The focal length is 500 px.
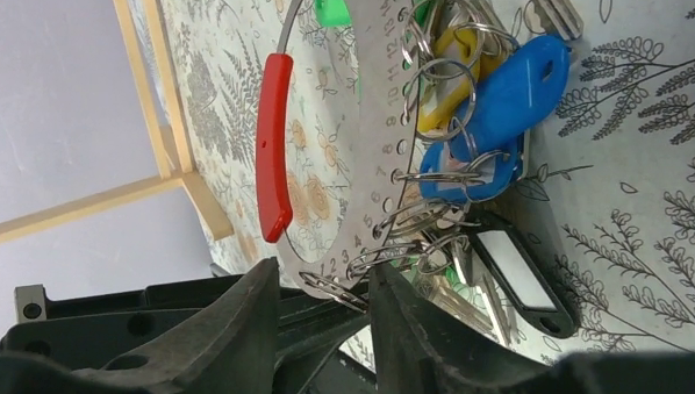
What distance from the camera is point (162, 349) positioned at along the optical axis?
0.08 m

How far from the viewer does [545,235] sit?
6.01 inches

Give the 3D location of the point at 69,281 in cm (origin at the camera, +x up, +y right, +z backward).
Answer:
(-12.6, -41.5, -72.4)

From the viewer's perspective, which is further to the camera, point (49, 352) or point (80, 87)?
point (80, 87)

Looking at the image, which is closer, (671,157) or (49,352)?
(671,157)

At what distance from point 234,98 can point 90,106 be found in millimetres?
453

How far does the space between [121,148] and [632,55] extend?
0.76 m

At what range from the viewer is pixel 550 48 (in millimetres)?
123

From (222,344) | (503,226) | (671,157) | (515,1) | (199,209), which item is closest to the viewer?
(222,344)

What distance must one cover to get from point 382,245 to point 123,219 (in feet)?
2.31

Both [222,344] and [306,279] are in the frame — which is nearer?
[222,344]

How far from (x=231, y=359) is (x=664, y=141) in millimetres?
102

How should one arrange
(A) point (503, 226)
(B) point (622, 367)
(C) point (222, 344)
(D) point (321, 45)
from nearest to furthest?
(B) point (622, 367) < (C) point (222, 344) < (A) point (503, 226) < (D) point (321, 45)

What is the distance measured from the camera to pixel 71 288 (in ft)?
2.38

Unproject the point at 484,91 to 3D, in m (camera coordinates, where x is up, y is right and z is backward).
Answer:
(0.029, 0.037, -0.139)

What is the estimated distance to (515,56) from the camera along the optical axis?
131 millimetres

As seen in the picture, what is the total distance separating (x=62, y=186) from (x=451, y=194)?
0.73 metres

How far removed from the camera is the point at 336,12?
7.37 inches

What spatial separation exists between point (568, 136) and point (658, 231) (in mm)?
32

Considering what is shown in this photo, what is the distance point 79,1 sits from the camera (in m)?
0.72

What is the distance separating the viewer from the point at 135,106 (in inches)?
29.97

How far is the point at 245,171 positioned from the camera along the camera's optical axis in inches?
17.14

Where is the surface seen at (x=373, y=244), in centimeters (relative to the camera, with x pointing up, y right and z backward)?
(-1.4, 0.8, -15.0)
